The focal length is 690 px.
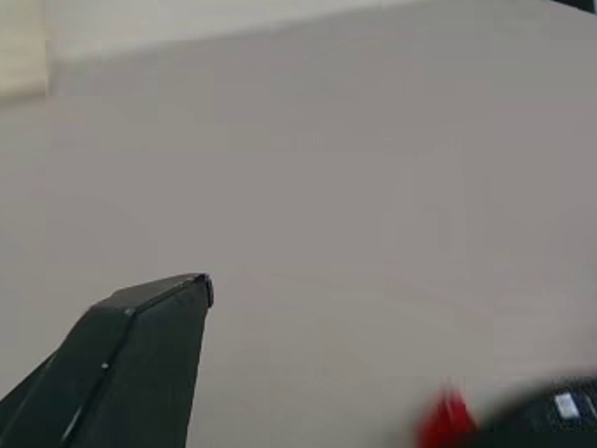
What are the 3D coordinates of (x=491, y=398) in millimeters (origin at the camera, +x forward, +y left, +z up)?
(228, -65, -59)

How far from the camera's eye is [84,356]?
0.07 meters

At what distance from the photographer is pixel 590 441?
7.74 inches

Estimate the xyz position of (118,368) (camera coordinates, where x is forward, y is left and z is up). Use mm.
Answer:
(71, 18, -14)

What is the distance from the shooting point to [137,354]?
76 millimetres

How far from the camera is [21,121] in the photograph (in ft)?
1.24

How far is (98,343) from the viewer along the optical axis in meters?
0.07

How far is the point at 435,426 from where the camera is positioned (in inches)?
8.36

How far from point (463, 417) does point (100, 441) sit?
166 mm

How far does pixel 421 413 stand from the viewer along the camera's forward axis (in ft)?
0.73

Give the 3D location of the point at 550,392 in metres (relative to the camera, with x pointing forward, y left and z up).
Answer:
(0.212, -0.080, -0.054)

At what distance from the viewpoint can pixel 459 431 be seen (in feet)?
0.68

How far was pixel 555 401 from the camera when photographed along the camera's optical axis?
0.21 m
